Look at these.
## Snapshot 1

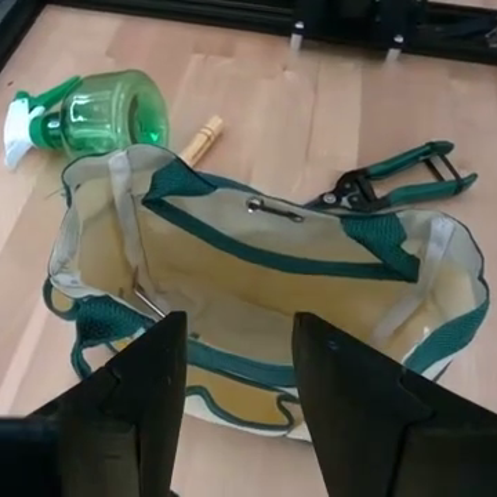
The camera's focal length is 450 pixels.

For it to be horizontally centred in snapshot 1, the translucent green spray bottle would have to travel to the right.
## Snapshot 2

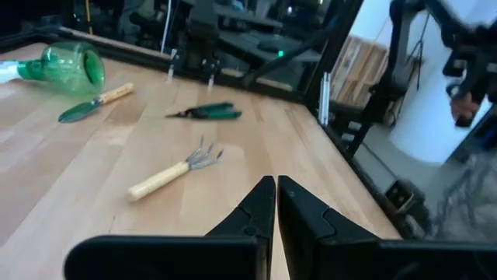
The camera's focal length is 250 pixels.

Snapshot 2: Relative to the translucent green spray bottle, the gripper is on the right.
